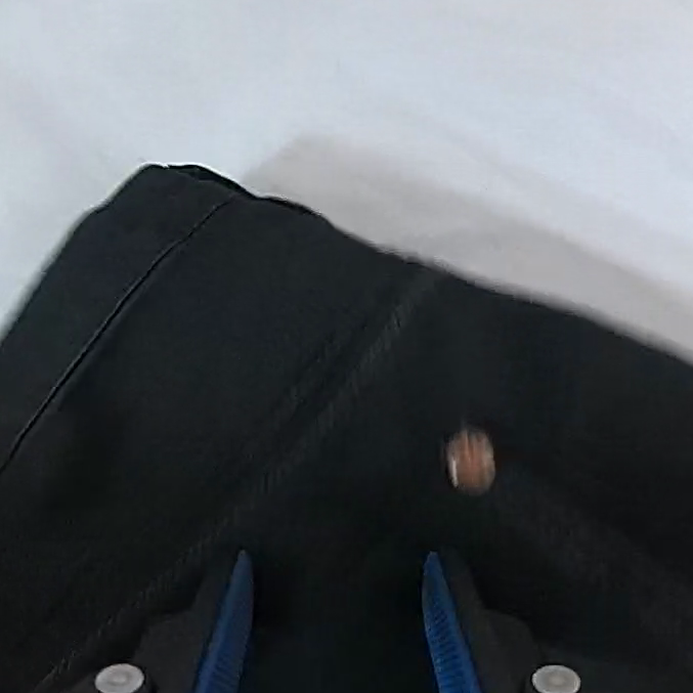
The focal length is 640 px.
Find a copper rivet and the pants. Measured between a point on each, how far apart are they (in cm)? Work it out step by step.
Copper rivet: at (470, 462), depth ≈ 13.6 cm
Pants: at (337, 429), depth ≈ 14.5 cm
Gap across the image ≈ 3.0 cm
Depth gap = 14.5 − 13.6 = 0.9 cm
Total distance = √(gap across the image² + depth gap²) = √(3.0² + 0.9²) = 3.1 cm
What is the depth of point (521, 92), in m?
0.232
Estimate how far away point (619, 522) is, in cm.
12.3
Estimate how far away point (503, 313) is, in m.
0.151
